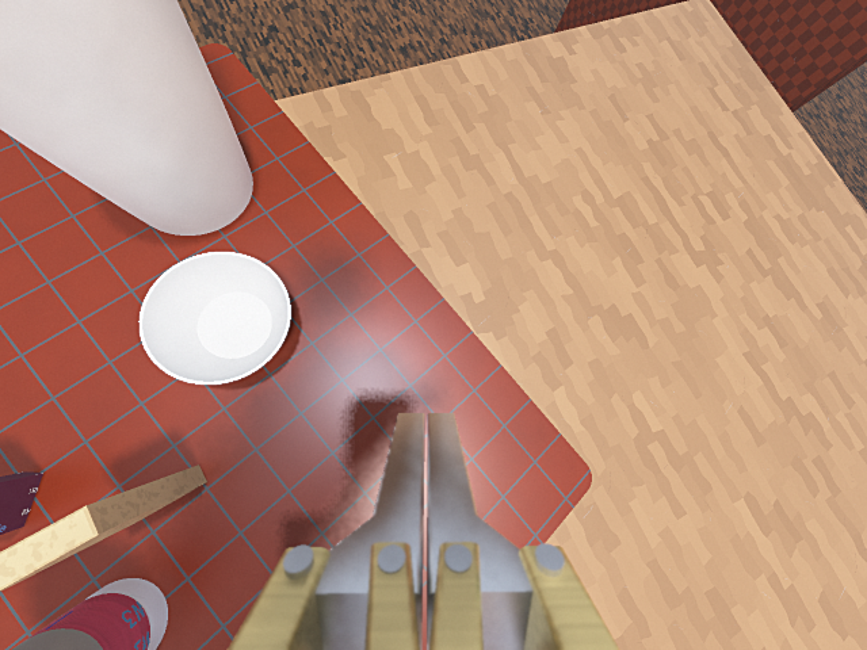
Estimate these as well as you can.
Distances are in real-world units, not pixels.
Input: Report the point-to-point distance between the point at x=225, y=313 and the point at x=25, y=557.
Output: 13.4 centimeters
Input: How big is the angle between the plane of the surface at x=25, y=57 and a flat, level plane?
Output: 89 deg
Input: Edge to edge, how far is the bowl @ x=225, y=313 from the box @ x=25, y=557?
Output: 4.7 centimeters
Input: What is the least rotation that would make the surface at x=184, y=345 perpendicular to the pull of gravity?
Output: 53 deg
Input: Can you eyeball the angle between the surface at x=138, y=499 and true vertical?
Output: 0 deg
